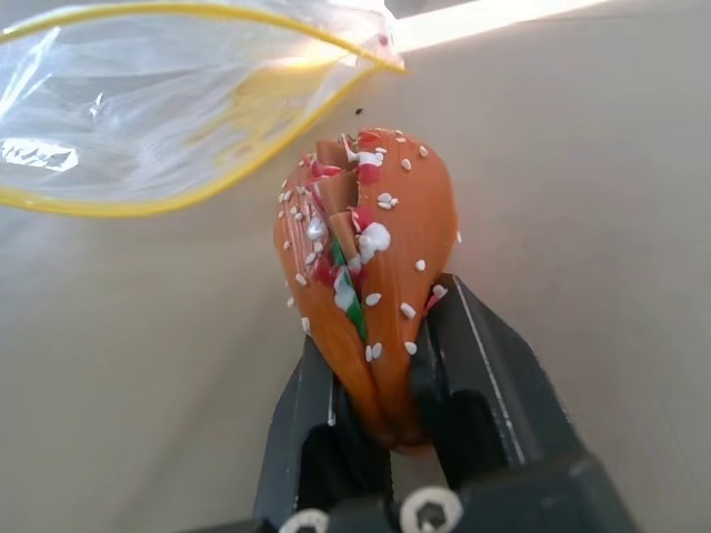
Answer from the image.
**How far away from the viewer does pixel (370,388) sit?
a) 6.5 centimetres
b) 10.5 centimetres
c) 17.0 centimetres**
a

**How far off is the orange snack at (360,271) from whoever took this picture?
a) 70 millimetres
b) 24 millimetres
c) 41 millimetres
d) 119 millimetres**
a

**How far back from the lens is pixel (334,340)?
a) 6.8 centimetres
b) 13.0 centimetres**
a

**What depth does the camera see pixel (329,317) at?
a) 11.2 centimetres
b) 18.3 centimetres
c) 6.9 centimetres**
c

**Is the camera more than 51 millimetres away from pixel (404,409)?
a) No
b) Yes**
b

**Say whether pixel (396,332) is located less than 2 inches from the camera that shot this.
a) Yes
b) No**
b

